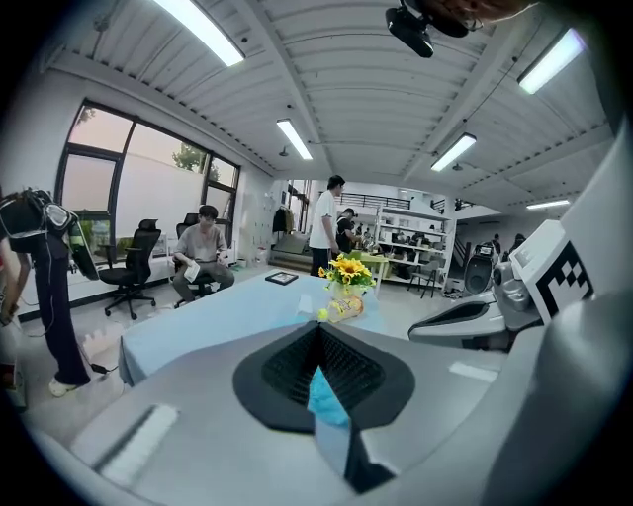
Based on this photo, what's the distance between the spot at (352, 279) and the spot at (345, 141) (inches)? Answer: Best guess: 115.7 inches.
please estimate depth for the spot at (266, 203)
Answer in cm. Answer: Estimated at 372.0 centimetres.
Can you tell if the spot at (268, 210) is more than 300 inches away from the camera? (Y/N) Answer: N.
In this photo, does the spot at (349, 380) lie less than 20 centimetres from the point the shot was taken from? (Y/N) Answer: Y.
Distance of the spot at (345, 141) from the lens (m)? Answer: 2.468 metres, roughly.
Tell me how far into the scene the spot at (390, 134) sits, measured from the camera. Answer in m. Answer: The camera is 2.016 metres from the spot at (390, 134).
